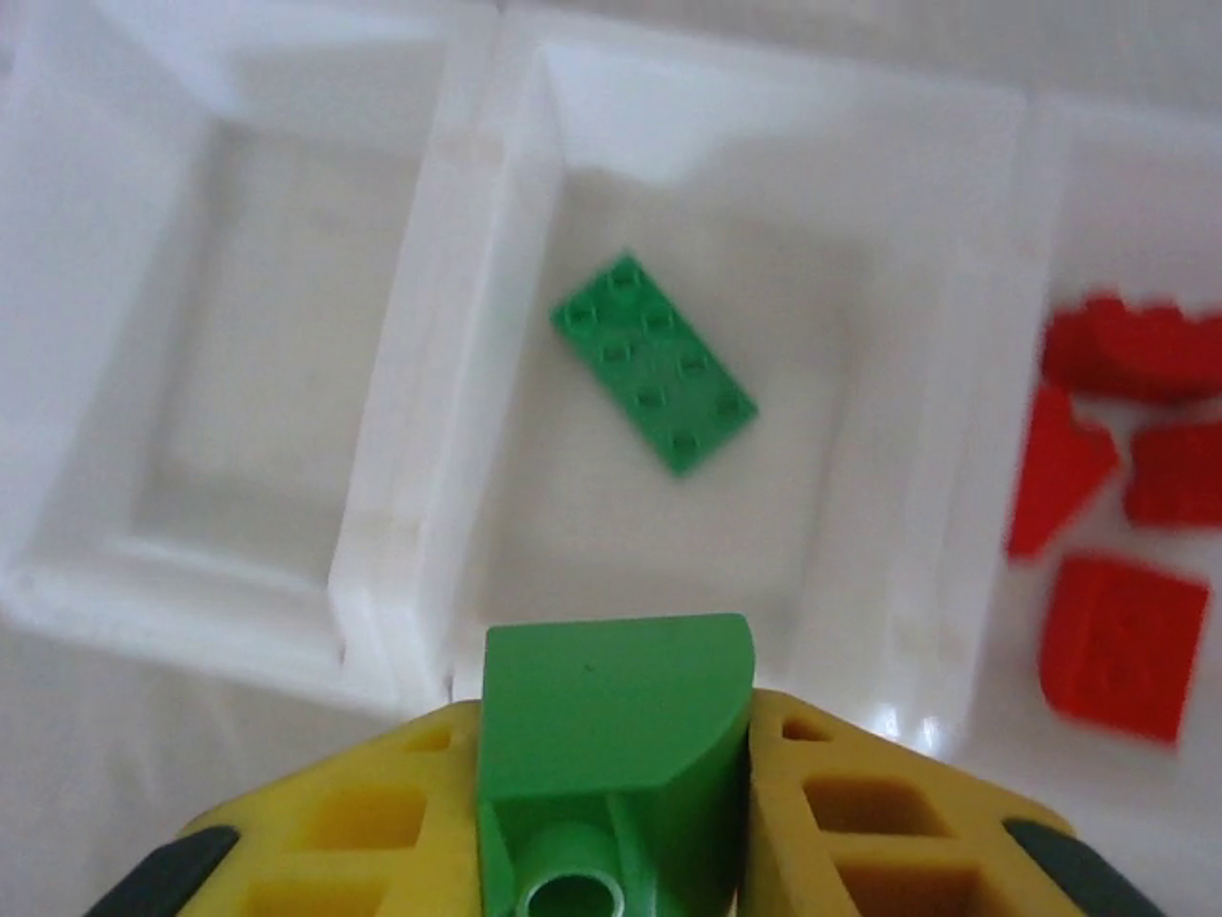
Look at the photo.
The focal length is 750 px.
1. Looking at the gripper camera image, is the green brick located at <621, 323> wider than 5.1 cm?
No.
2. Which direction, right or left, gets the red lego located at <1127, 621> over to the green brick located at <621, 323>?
Left.
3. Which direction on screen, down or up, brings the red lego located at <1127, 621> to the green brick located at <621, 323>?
Up.
